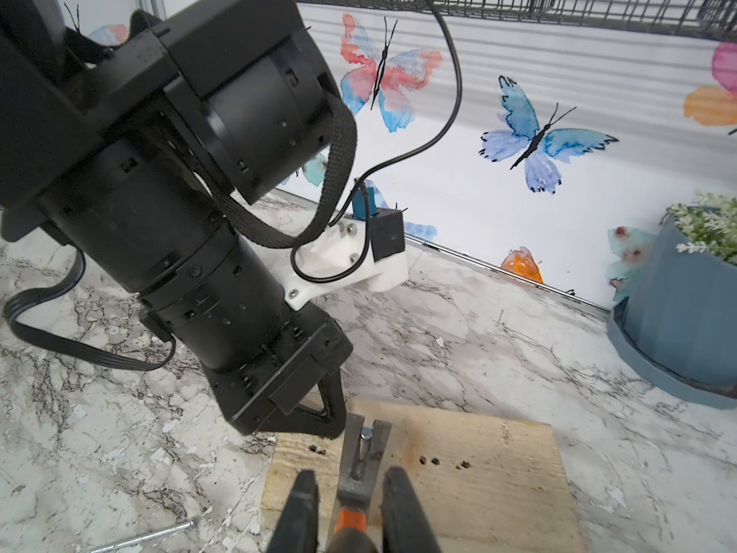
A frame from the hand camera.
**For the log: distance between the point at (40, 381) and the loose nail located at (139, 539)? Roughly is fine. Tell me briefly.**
Roughly 182 mm.

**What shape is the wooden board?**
Flat and rectangular

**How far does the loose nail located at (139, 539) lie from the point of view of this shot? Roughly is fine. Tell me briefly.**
About 220 mm from the camera.

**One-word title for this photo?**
Nail-pulling

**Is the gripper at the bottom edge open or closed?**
It is closed around a tool, with its fingers still apart.

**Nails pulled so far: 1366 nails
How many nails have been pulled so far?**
So far, 1366 nails have been pulled.

